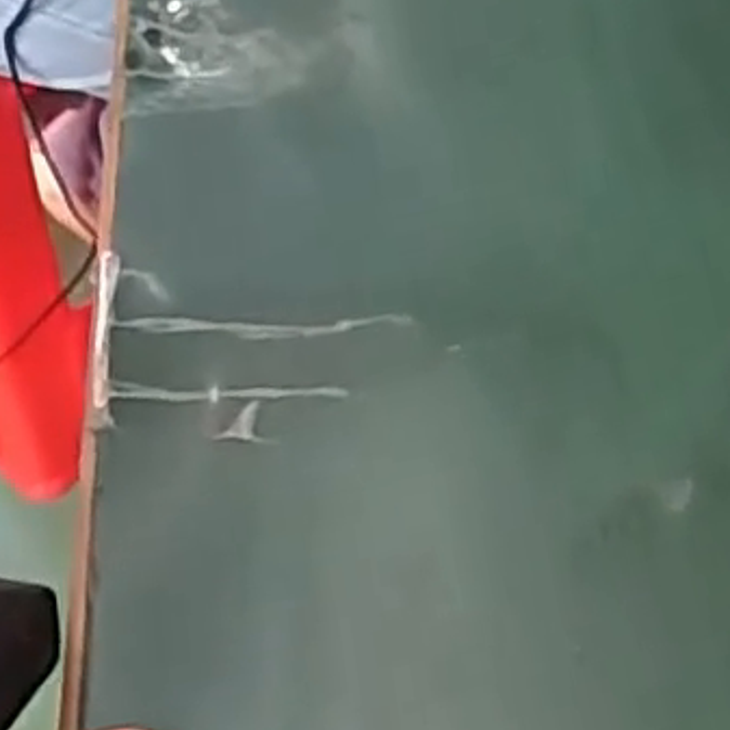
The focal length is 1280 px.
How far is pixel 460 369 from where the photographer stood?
309 millimetres

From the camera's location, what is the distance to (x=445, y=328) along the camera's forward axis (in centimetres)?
31.5

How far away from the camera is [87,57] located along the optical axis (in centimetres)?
64.4

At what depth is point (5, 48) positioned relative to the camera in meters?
0.65

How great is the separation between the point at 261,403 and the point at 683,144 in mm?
145

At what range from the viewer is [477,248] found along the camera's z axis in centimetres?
32.9

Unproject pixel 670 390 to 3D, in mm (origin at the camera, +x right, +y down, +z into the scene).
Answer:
(74, 6, 308)

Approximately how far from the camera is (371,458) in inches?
11.66

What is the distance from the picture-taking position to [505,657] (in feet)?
0.90

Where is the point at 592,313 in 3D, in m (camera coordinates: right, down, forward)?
(0.058, -0.013, 0.322)

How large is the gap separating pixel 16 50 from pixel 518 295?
1.365 feet

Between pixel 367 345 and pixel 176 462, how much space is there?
53mm

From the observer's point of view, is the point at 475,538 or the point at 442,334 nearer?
the point at 475,538

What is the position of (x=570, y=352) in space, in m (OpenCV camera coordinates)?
(0.051, -0.004, 0.313)

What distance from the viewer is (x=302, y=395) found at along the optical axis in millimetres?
303

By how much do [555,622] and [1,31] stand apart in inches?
18.95

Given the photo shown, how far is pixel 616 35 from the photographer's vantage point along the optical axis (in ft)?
1.21

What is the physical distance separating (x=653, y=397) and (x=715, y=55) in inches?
4.80

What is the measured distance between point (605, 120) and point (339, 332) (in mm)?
106
